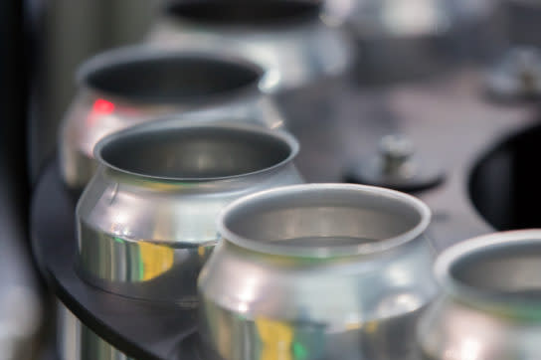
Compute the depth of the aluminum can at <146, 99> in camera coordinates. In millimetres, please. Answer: Roughly 570 millimetres from the viewpoint.
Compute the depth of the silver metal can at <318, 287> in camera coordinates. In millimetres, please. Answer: Roughly 426 millimetres from the viewpoint.
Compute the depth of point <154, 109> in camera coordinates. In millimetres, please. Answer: Roughly 568 millimetres from the viewpoint.
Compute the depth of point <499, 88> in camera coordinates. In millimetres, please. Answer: Roughly 742 millimetres from the viewpoint.
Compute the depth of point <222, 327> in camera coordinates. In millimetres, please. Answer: Roughly 438 millimetres from the viewpoint.
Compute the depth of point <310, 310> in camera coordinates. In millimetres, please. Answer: Roughly 426 millimetres from the viewpoint.
